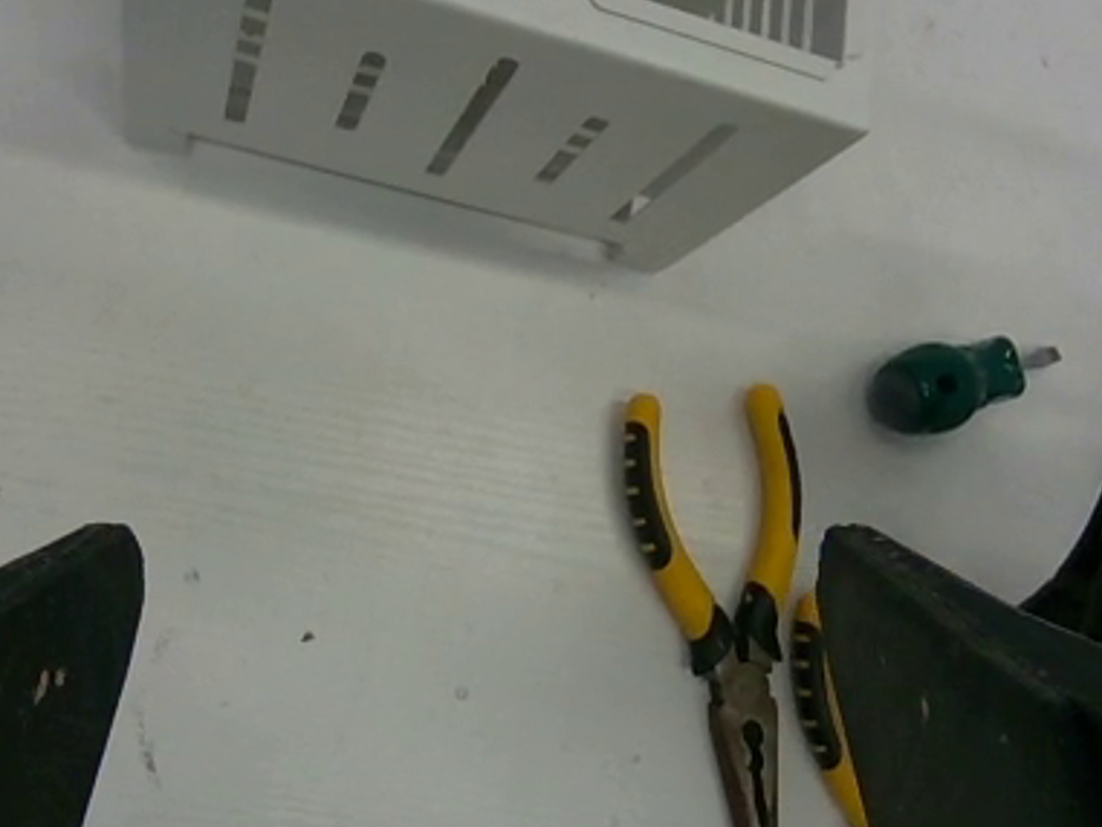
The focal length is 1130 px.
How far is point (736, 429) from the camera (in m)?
0.406
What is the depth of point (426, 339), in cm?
37.6
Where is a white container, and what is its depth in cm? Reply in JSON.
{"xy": [455, 91], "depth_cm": 29.3}
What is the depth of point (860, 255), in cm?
43.5
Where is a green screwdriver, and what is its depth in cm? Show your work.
Position in the image: (947, 386)
Endpoints: (867, 393), (1026, 380)
Apparent size = sqrt((1026 - 867)**2 + (393 - 380)**2) = 160 px
True size ~ 6.1 cm
Distance = focal length * true size / apparent size = 1130 * 6.1 / 160 = 43.1 cm
